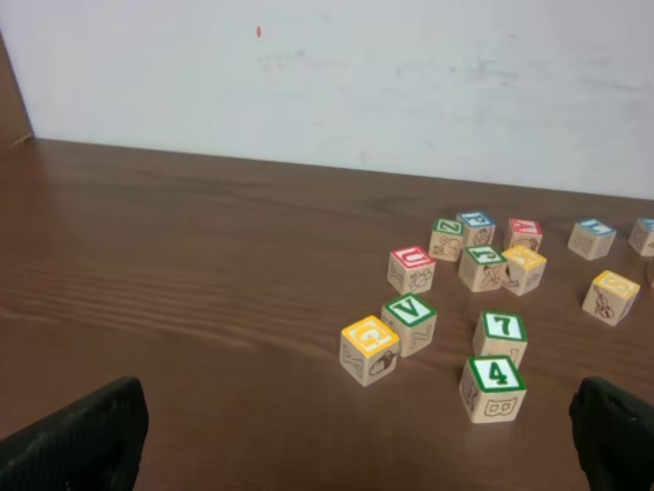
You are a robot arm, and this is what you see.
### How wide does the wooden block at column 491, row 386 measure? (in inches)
1.6 in

